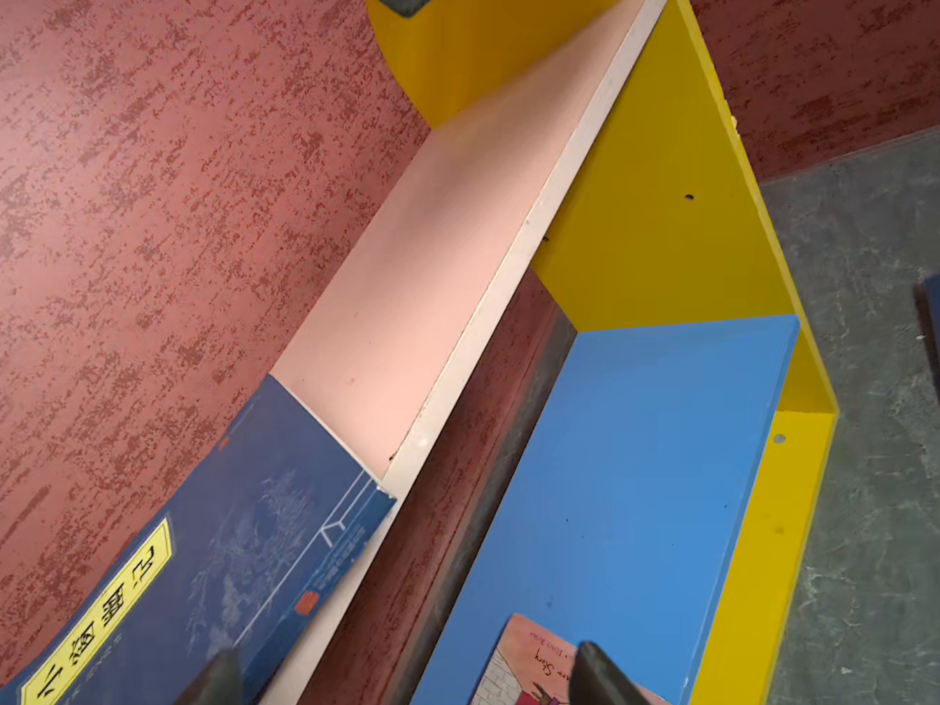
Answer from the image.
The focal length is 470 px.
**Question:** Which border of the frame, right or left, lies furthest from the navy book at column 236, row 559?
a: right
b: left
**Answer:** a

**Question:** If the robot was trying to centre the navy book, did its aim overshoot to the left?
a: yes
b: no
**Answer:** b

